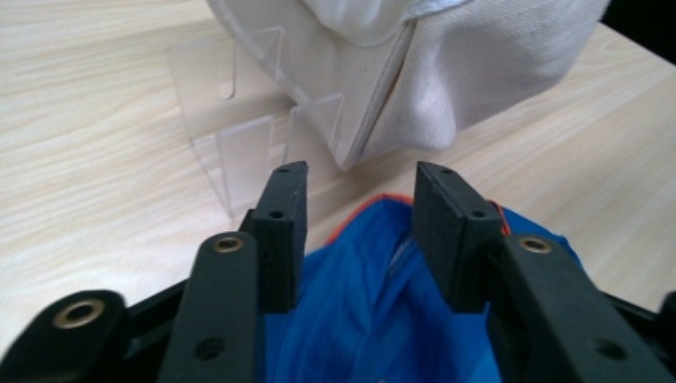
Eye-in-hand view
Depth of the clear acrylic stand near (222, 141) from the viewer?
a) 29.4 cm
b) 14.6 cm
b)

